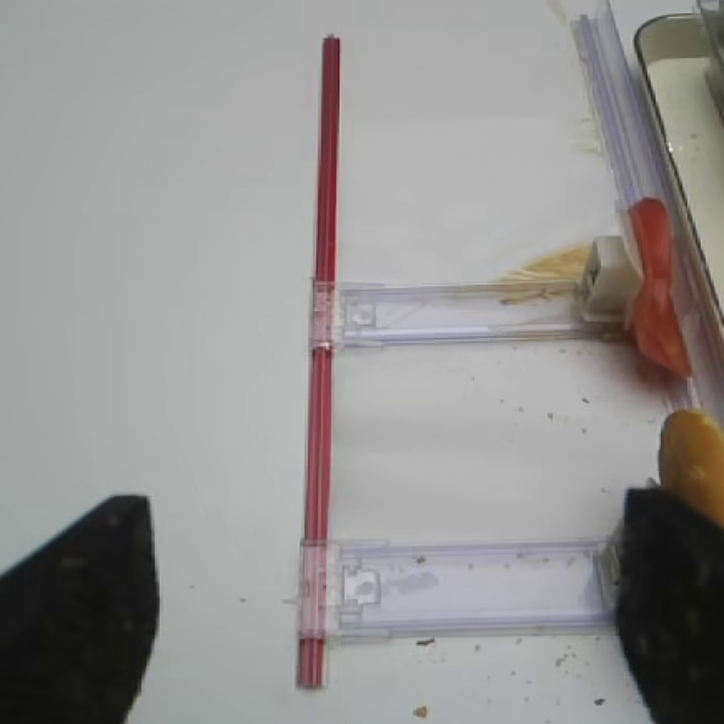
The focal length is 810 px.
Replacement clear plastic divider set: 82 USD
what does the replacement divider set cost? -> 82 USD
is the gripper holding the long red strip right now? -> no, it isn't
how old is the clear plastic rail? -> can't tell from the photo
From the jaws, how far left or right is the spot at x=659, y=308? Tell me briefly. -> Around 12.0 centimeters right.
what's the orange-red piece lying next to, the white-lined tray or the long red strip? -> the white-lined tray
